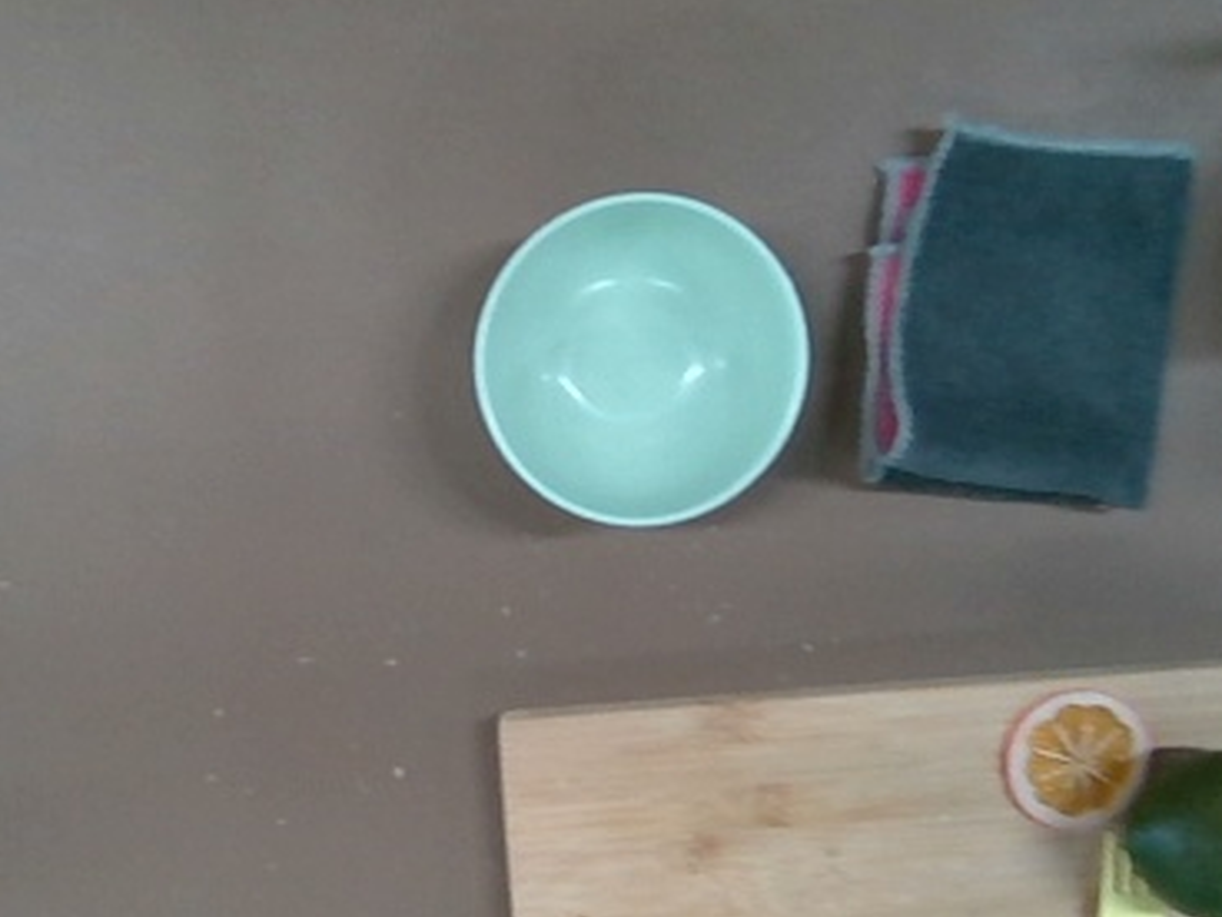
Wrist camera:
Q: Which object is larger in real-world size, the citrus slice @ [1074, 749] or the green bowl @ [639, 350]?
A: The green bowl.
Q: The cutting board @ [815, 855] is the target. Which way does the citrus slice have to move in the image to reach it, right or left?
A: Left.
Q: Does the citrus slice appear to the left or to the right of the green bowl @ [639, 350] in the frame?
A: Right.
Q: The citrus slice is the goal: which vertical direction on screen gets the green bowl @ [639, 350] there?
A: Down.
